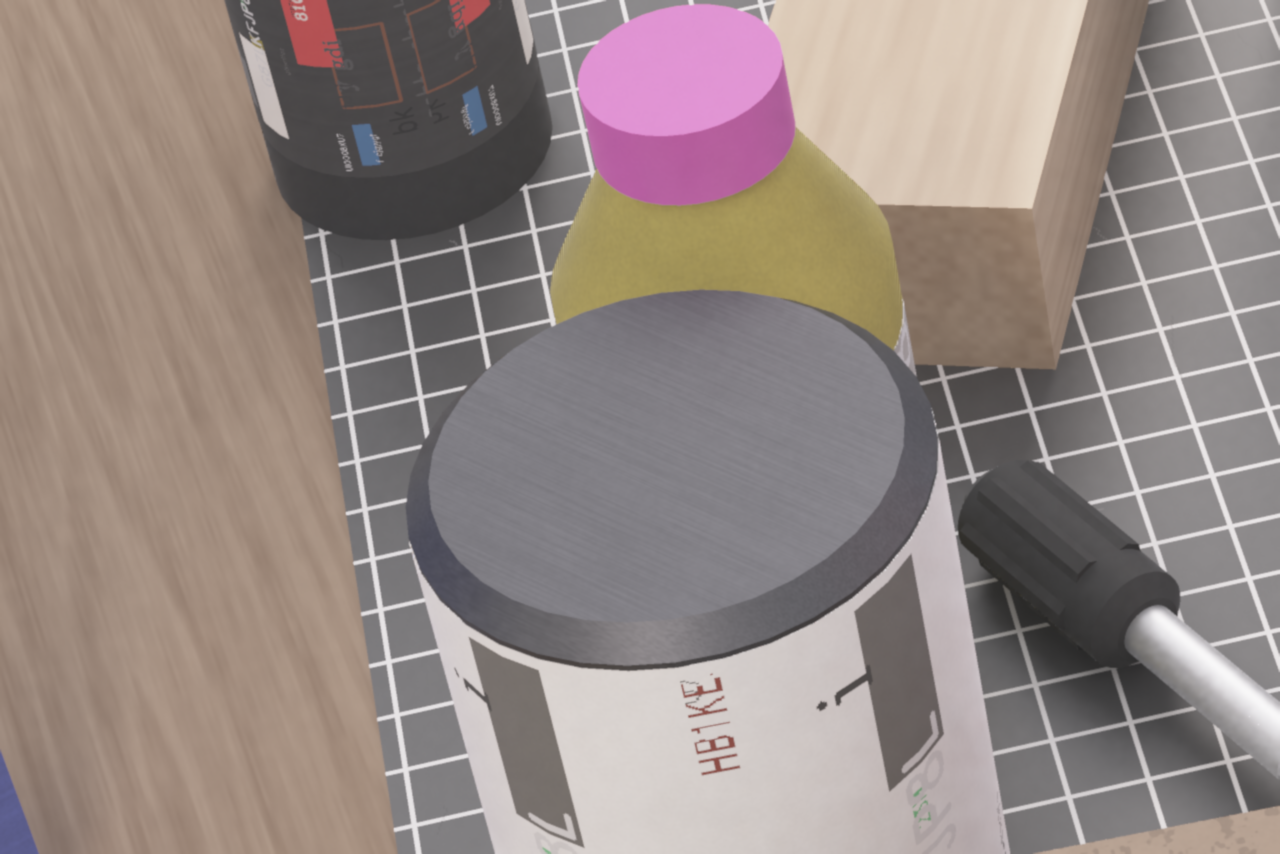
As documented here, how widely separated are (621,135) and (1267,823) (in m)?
0.147

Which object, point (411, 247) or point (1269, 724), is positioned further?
point (411, 247)

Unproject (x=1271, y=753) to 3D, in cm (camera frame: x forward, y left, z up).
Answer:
(73.7, -9.6, -5.0)

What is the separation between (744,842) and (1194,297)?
0.205m

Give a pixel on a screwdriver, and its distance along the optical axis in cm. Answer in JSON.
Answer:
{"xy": [1107, 596], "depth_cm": 76.0}

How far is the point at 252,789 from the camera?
78.6 centimetres

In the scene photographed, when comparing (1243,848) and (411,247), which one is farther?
(411,247)

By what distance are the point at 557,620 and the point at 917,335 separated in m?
0.198

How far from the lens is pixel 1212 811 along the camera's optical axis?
0.747 meters

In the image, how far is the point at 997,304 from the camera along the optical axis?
0.819 metres

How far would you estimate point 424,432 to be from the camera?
84.2cm

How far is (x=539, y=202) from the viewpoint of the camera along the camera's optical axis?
34.74 inches

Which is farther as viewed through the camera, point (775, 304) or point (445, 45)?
point (445, 45)

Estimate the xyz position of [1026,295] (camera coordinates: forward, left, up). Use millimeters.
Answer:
(816, -65, 22)

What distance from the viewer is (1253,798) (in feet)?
2.451

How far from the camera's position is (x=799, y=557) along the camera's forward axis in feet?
2.112

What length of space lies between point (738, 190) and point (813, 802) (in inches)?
3.69

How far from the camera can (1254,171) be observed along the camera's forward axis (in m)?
0.856
